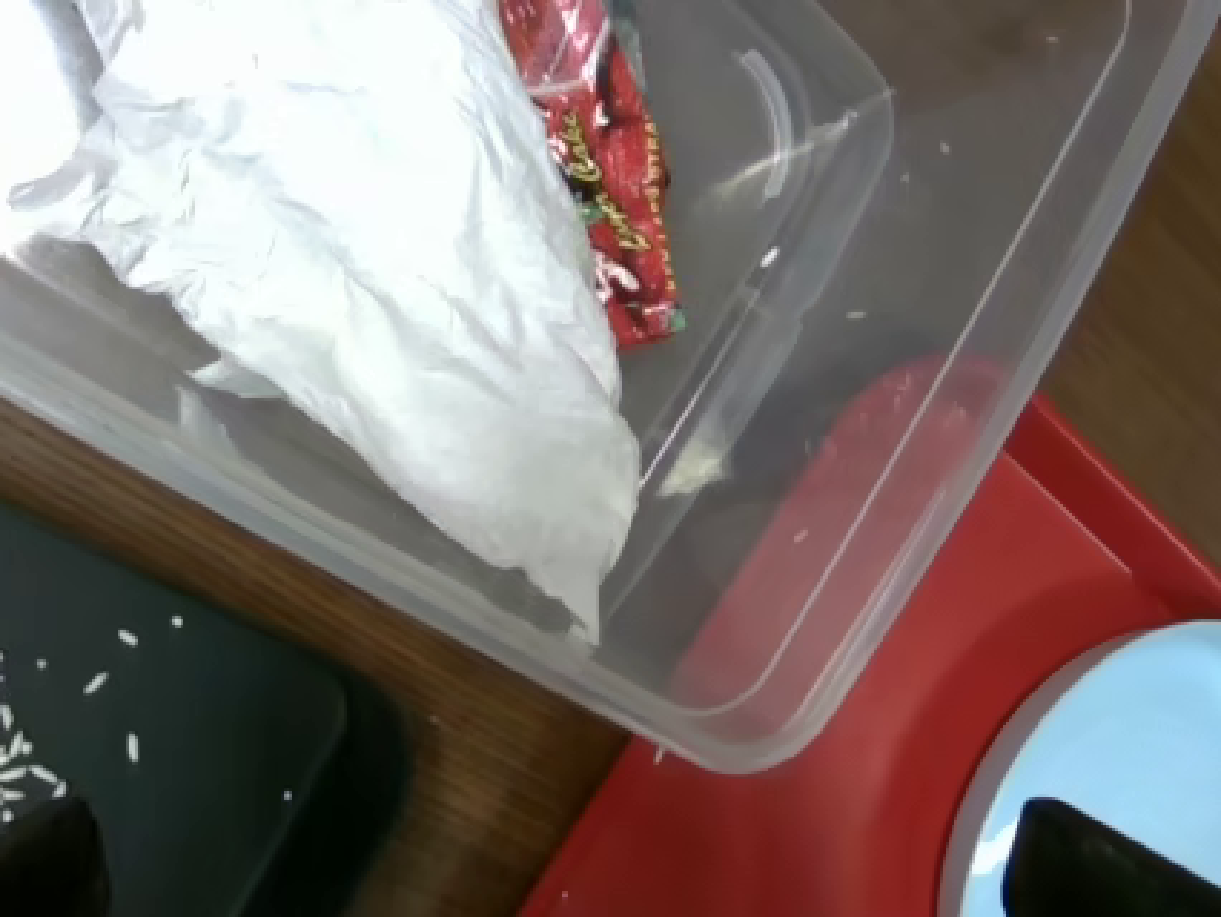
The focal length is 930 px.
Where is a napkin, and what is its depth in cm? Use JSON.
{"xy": [388, 287], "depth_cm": 18.9}
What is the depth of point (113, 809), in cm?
22.3
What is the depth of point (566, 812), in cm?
26.5
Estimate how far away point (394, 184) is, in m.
0.19
